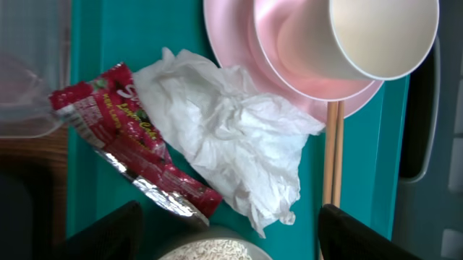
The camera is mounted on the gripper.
Describe the red shiny snack wrapper's position with the gripper's fingertips as the reference point: three values x, y, z in mm, camera axes x right, y down, z forward.
Answer:
-89, -51, 60
